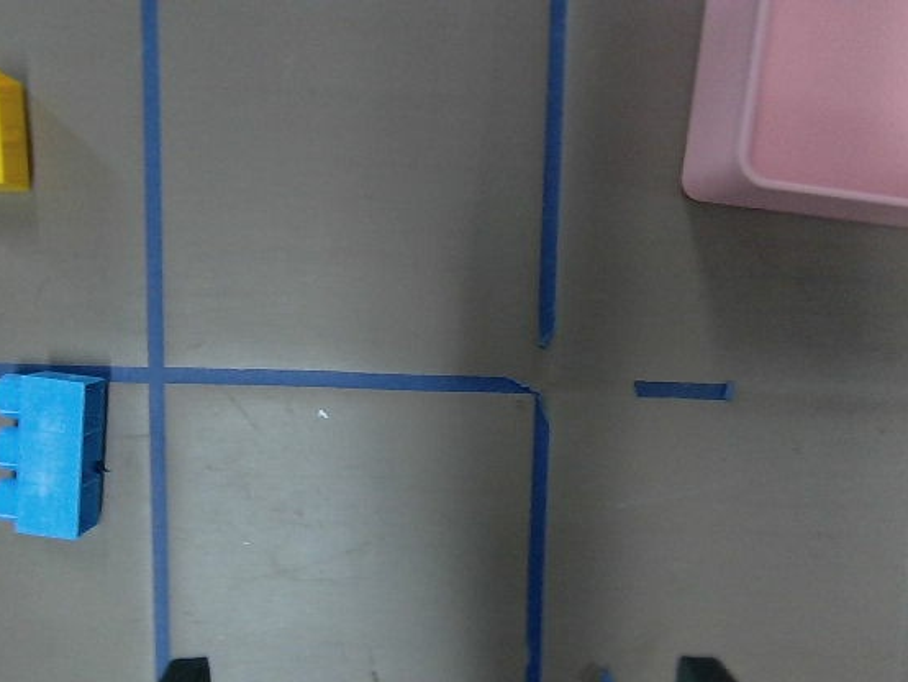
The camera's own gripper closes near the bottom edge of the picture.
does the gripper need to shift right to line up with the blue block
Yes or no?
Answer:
no
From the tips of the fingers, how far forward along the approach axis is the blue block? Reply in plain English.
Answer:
Roughly 28.6 cm.
